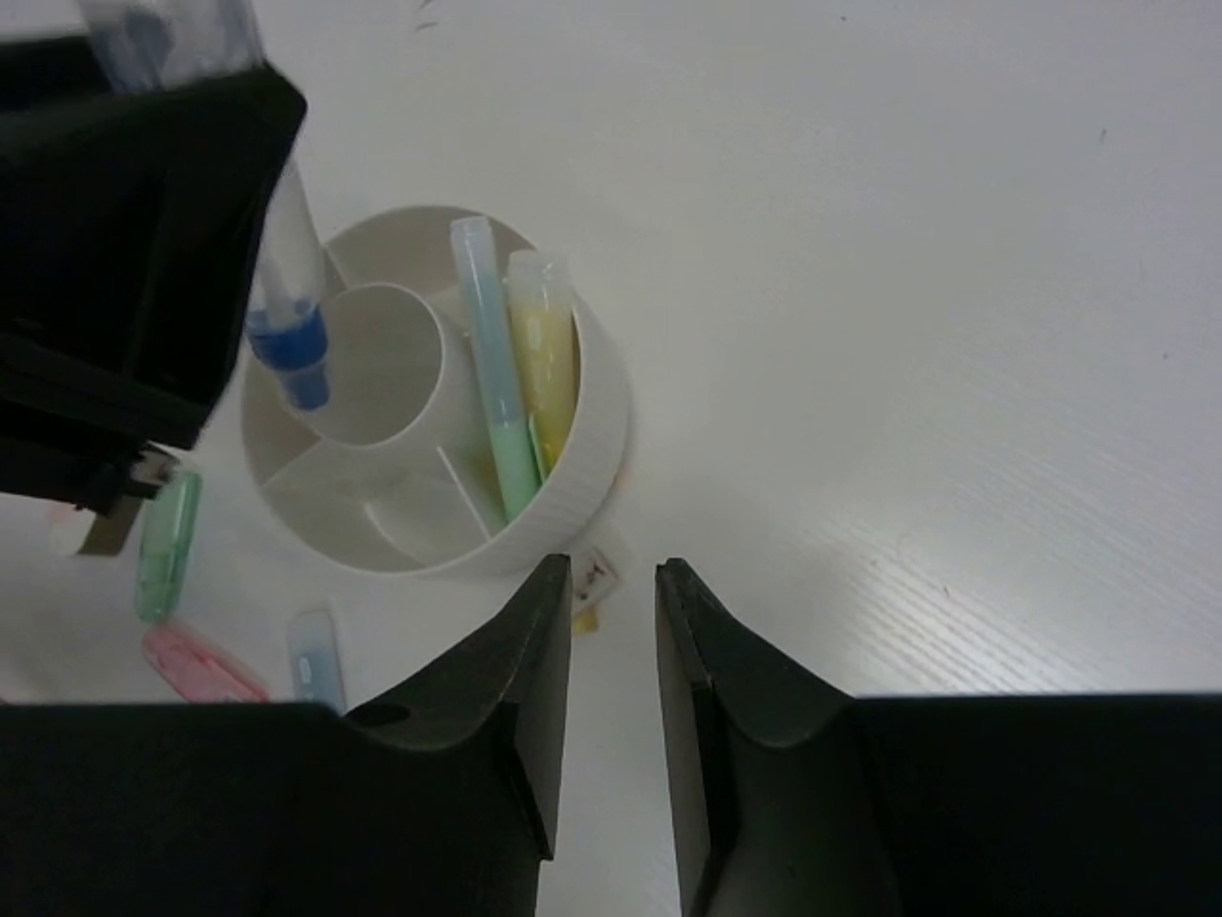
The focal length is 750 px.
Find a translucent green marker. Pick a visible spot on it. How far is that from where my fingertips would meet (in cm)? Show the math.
Where the fingertips would meet: pixel (610, 577), depth ≈ 14.9 cm
Translucent green marker: pixel (472, 243), depth ≈ 25.6 cm
Ahead = object depth − fingertip depth = 25.6 − 14.9 = 10.7 cm
Right of the fingertips ≈ -4.9 cm
Down from the fingertips ≈ -9.8 cm
Total distance = √(ahead² + right² + down²) = √(10.7² + (-4.9)² + (-9.8)²) = 15.3 cm
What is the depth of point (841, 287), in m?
0.34
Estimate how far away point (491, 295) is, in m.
0.26
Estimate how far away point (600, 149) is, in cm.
38.9
